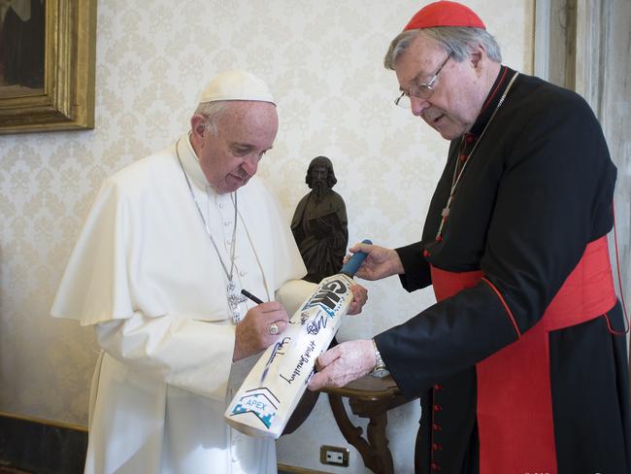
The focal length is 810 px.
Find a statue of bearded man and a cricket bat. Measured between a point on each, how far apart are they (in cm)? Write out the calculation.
Statue of bearded man: pixel (320, 222), depth ≈ 237.0 cm
Cricket bat: pixel (292, 358), depth ≈ 145.1 cm
Gap across the image ≈ 26.6 cm
Depth gap = 237.0 - 145.1 = 91.9 cm
Straight-line distance = sqrt(gap across the image^2 + depth gap^2) = sqrt(26.6^2 + 91.9^2) = 95.7 cm
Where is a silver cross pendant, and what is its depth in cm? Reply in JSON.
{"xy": [234, 302], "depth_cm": 190.7}
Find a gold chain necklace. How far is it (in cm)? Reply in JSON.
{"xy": [469, 155], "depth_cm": 162.1}
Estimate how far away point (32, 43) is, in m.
3.029
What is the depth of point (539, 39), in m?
2.330
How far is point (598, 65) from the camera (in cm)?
223.7
